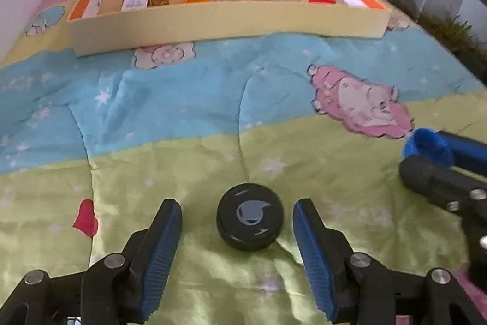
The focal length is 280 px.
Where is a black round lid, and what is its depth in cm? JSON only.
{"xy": [248, 213], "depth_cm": 11.7}
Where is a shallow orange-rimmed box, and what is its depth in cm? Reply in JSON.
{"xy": [92, 31], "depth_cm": 18.6}
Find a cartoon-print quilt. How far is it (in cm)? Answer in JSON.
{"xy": [77, 148], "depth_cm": 14.2}
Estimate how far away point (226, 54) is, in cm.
20.8
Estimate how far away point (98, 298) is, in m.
0.057
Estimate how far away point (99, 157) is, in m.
0.140
